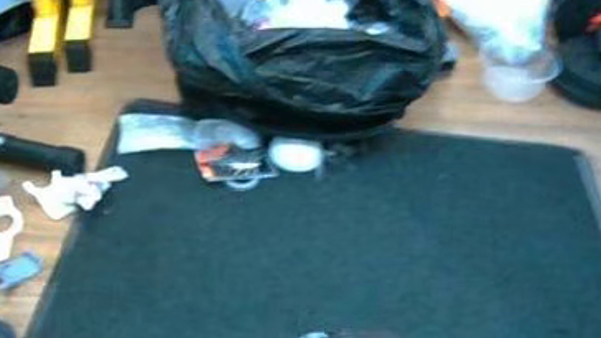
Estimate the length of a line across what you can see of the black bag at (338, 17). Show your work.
True span ≈ 46.8 cm
Edge pixels: (163, 16), (438, 19)
Span in the image = sqrt((438 - 163)^2 + (19 - 16)^2) = 275 px
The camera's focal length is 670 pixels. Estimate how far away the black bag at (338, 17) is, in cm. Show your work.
Distance = focal length * true span / span in the image = 670 * 46.8 / 275 = 114.0 cm
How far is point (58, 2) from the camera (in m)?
1.419
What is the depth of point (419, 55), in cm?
113.3
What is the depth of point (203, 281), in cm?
104.3
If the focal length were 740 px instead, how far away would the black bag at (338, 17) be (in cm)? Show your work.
Distance = focal length * true span / span in the image = 740 * 46.8 / 275 = 125.9 cm
